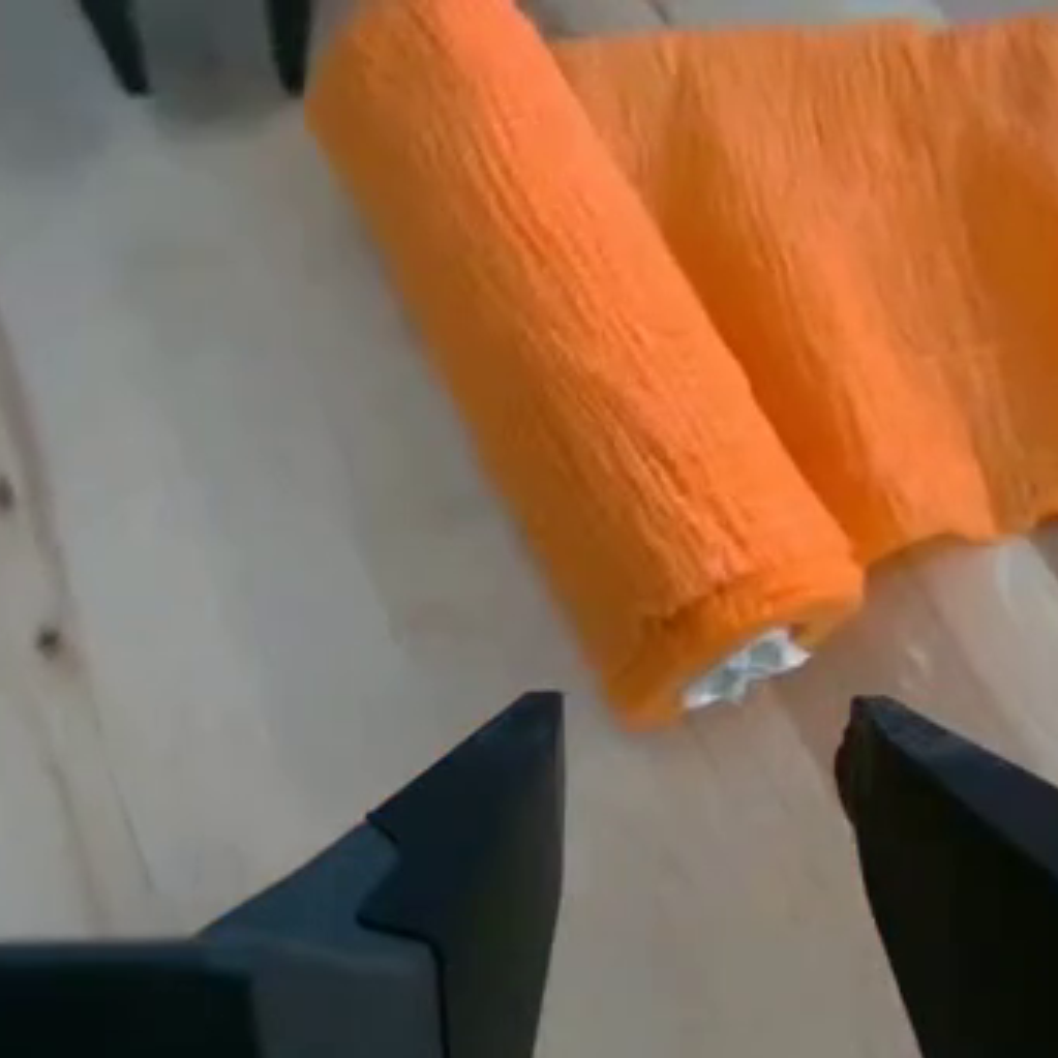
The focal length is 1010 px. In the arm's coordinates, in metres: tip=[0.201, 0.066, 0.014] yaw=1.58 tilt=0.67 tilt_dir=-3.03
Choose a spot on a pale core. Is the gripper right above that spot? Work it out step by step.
Pale core: pixel (749, 665)
Where the gripper would land: (714, 761)
Offset right in the picture ~ 0.004 m
Offset up in the picture ~ 0.011 m
Picture right, in the arm's axes = (cos(yaw), sin(yaw)) = (cos(1.58), sin(1.58)) = (-0.009, 1.000)
Picture up, in the arm's axes = (-sin(yaw), cos(yaw)) = (-1.000, -0.009)
Move = offset right * picture right + offset up * picture up = 0.004 * (-0.009, 1.000) + 0.011 * (-1.000, -0.009) = (-0.011, 0.004) m
New position = tip + move = (0.201, 0.066) + (-0.011, 0.004) = (0.190, 0.070) m
Length of the move = sqrt((-0.011)**2 + 0.004**2) = 0.012 m
Lined up (within 0.02 m)? 0.012 < 0.02, so yes
